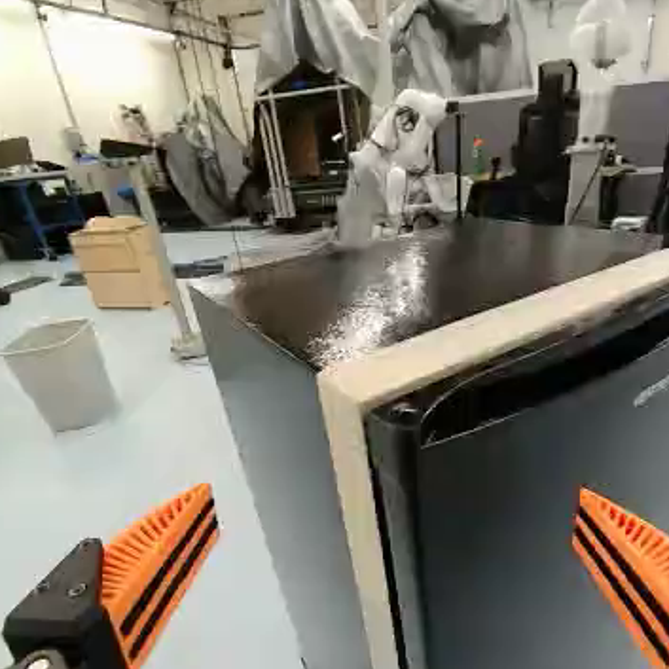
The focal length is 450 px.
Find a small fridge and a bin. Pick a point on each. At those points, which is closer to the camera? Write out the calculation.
Small fridge: at (427, 387), depth ≈ 24.5 cm
Bin: at (55, 362), depth ≈ 165.3 cm
Comparison: 24.5 < 165.3
Answer: small fridge
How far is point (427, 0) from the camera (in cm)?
312.3
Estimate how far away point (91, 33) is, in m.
6.108
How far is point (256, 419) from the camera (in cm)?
42.8
